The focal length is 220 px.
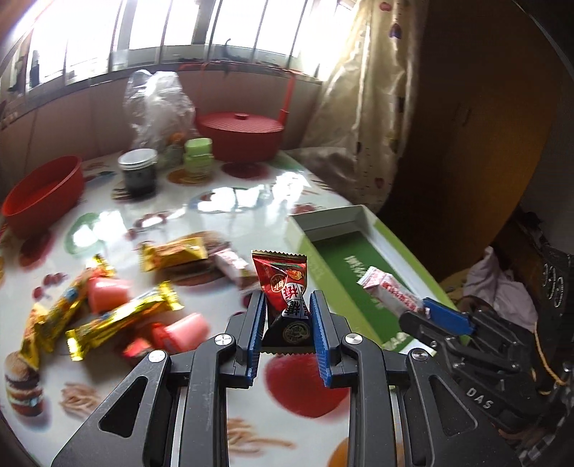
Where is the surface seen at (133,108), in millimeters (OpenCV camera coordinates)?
(-326, -284, 324)

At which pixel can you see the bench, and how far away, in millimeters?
(251,194), 372 millimeters

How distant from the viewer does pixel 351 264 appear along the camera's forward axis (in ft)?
0.969

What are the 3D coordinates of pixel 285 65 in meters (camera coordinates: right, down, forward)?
(0.001, -0.599, 0.576)

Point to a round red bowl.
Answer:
(43, 194)

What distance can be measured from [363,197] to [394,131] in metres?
0.257

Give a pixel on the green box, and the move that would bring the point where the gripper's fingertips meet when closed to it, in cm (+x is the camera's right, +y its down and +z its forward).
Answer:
[344,266], offset (8.1, -0.1, 16.0)

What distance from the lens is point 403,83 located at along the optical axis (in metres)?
0.508

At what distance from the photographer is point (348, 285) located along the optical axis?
10.53 inches

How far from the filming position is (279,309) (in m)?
0.108

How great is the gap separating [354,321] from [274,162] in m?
0.400

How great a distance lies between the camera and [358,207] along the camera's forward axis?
0.350m

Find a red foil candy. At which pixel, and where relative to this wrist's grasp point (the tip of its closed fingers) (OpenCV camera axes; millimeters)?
(285,287), offset (1, -11, -19)

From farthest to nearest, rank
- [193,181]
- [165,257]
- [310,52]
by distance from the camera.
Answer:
1. [310,52]
2. [193,181]
3. [165,257]

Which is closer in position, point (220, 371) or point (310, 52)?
point (220, 371)

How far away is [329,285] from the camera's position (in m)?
0.236

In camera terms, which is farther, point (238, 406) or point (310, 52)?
point (310, 52)

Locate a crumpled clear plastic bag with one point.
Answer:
(154, 97)

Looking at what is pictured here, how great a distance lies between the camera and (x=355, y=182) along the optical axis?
68.8 centimetres

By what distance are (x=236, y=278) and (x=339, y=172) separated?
0.584 m

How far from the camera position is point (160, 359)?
0.063m

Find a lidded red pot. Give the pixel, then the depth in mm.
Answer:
(240,133), 412 mm

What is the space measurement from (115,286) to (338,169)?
0.688 metres
